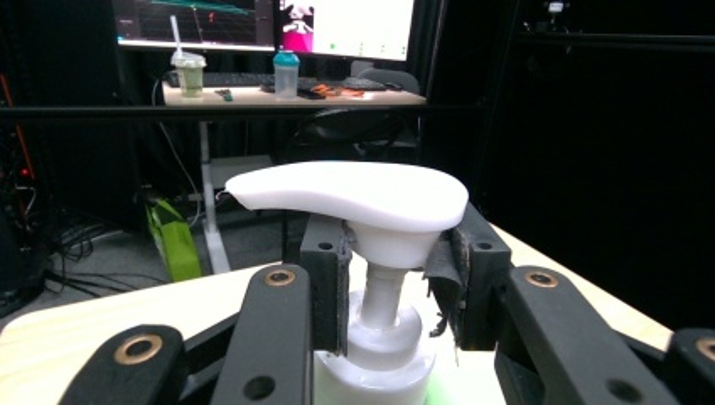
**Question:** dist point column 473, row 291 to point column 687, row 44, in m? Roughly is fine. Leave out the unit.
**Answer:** 1.27

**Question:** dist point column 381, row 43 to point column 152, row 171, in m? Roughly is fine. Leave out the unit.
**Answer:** 1.29

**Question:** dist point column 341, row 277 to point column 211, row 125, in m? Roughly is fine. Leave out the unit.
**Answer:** 1.98

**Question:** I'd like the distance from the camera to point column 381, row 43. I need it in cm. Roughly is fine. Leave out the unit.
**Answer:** 166

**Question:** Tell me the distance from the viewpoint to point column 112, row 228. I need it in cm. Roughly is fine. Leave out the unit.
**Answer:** 176

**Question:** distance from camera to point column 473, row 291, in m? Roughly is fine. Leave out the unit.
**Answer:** 0.08

